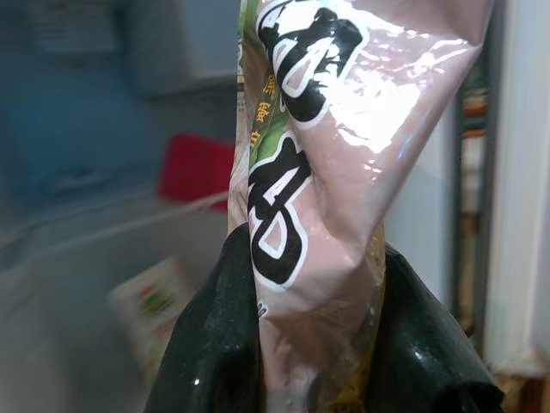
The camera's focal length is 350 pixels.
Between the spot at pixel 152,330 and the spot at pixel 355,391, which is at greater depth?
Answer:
The spot at pixel 152,330.
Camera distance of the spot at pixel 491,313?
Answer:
About 340 mm.
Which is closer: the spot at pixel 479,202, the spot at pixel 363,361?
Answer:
The spot at pixel 363,361.
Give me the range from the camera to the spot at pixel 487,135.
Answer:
About 295 mm.
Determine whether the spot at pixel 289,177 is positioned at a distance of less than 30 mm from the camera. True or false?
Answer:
False.
